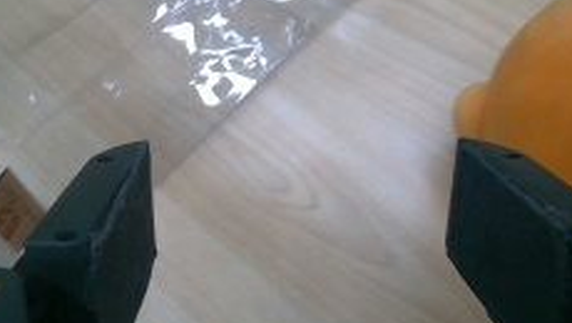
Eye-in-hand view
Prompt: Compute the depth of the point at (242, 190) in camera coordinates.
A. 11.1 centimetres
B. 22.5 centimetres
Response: B

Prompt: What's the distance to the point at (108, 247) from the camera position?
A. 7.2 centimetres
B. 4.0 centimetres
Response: A

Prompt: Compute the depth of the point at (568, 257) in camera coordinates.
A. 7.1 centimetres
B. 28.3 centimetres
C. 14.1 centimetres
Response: A

